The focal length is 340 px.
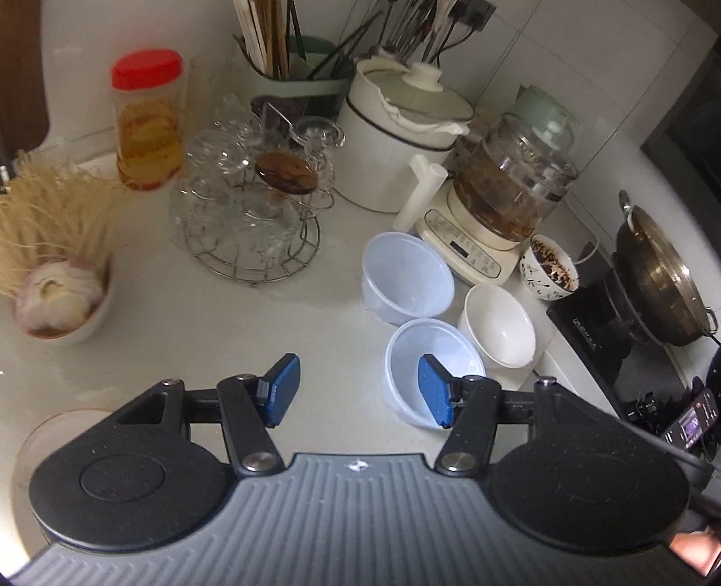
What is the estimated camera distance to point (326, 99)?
0.460 metres

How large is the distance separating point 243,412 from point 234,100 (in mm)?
373

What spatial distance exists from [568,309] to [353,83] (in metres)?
0.534

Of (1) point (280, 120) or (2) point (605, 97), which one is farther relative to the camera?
(2) point (605, 97)

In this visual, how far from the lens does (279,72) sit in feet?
1.249

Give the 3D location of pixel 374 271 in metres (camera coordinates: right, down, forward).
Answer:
(0.017, -0.013, 0.401)

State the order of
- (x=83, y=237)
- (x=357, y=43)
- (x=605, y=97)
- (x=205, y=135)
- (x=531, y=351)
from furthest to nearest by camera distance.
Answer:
(x=605, y=97), (x=357, y=43), (x=531, y=351), (x=205, y=135), (x=83, y=237)

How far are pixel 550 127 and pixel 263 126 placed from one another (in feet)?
1.286

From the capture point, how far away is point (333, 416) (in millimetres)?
311

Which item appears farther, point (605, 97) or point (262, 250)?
point (605, 97)

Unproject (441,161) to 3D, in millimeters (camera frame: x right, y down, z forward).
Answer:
(114, -171, 443)

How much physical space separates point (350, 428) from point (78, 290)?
0.274m

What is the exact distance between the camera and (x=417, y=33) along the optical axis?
0.443 metres

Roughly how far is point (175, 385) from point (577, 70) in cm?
110.9

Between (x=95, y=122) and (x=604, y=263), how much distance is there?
1138 mm

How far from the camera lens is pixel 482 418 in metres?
0.078

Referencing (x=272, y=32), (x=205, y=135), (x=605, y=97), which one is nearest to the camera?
(x=205, y=135)

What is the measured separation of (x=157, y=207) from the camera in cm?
36.9

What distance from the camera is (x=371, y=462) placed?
0.198 ft

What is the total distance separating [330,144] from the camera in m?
0.343

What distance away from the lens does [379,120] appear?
38.9 cm

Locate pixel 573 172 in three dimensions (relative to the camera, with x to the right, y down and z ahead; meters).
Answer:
(0.313, -0.162, 0.405)

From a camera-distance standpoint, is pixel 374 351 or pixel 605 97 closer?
pixel 374 351
